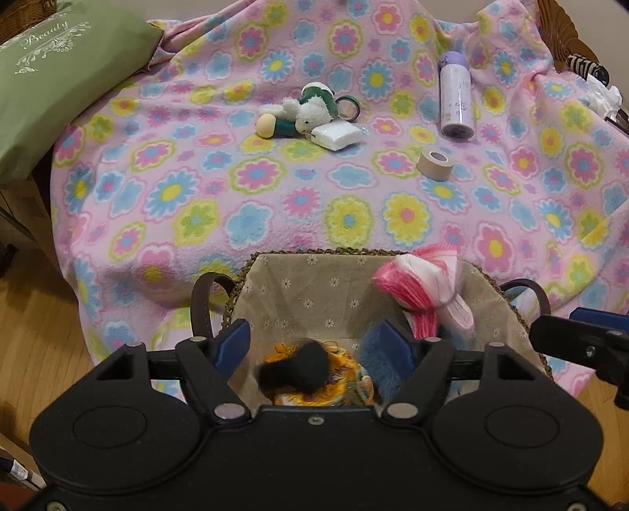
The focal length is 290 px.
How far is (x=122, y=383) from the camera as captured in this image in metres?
0.061

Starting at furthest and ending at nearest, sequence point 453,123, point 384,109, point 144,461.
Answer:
point 384,109
point 453,123
point 144,461

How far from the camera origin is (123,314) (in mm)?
274

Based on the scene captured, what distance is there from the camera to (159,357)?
89 mm

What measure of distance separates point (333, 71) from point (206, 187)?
0.338 meters

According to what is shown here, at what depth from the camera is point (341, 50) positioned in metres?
0.444

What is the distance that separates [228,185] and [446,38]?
0.532 m

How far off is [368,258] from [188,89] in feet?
1.514

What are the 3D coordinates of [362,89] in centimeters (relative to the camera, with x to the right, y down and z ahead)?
(8.3, -30.9, 47.6)

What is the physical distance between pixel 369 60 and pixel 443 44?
18.0cm

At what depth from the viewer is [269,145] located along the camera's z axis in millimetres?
394

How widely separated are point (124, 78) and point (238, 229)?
43.4cm

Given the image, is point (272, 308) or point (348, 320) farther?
point (348, 320)

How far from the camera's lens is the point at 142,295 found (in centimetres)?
27.5

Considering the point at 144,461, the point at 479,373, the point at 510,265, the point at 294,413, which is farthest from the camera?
the point at 510,265

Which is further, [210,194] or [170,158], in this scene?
[170,158]

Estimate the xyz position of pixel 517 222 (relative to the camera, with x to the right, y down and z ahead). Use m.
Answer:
(0.262, -0.045, 0.317)

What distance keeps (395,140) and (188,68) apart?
42.8 cm

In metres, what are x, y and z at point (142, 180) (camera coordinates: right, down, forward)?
(-0.227, -0.098, 0.322)

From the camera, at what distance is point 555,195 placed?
33.4cm

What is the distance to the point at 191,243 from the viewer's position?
273 mm

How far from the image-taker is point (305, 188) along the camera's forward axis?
319 millimetres
